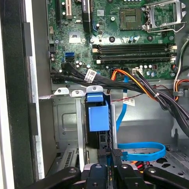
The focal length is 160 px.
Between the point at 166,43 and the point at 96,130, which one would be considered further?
the point at 166,43

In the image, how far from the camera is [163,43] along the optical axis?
0.31 m

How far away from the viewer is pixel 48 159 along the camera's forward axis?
9.56 inches

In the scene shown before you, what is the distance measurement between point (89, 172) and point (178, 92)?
23.9 centimetres

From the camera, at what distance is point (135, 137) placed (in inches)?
12.90

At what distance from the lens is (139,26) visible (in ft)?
0.99

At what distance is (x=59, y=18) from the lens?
293 millimetres

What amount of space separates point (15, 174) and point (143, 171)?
11.8 cm

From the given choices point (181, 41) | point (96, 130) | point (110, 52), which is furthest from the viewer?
point (181, 41)

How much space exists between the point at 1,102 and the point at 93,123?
9.56 inches

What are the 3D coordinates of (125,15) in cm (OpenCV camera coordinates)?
(6.0, -15.4, 30.1)

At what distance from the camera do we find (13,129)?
14.6 cm

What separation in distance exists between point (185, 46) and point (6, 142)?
0.41 metres

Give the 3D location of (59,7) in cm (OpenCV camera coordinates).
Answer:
(-6.5, -16.2, 29.2)

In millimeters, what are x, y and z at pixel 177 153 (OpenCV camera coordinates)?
(167, 119, 304)

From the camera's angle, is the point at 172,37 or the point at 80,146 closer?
the point at 80,146

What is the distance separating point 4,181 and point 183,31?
47.7cm

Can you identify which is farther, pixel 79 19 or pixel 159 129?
pixel 159 129

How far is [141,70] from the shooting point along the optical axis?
0.28m

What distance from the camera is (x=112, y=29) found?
0.30m

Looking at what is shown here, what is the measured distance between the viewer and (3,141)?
1.053 feet

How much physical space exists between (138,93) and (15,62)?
0.641 ft

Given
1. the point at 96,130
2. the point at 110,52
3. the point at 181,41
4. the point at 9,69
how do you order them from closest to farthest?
the point at 9,69, the point at 96,130, the point at 110,52, the point at 181,41
